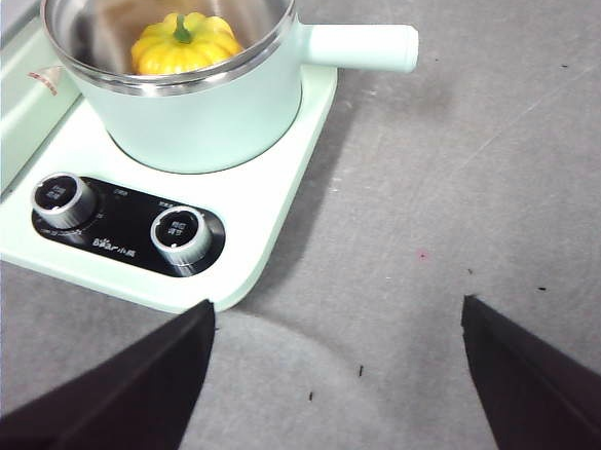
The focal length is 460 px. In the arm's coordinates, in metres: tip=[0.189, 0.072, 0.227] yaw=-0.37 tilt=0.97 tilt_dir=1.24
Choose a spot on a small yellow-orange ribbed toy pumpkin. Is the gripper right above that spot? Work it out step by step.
Small yellow-orange ribbed toy pumpkin: pixel (183, 44)
Going straight down, the gripper lands at: (356, 435)
Error right in the image ~ -0.114 m
Error up in the image ~ 0.229 m
Image right, in the arm's axes = (cos(yaw), sin(yaw)) = (cos(-0.37), sin(-0.37)) = (0.932, -0.362)
Image up, in the arm's axes = (-sin(yaw), cos(yaw)) = (0.362, 0.932)
Move = error right * image right + error up * image up = -0.114 * (0.932, -0.362) + 0.229 * (0.362, 0.932) = (-0.023, 0.255) m
Goal = tip + move = (0.189, 0.072) + (-0.023, 0.255) = (0.166, 0.327) m
Length of the move = sqrt((-0.023)**2 + 0.255**2) = 0.256 m
Lined up (within 0.02 m)? 0.256 >= 0.02, so no
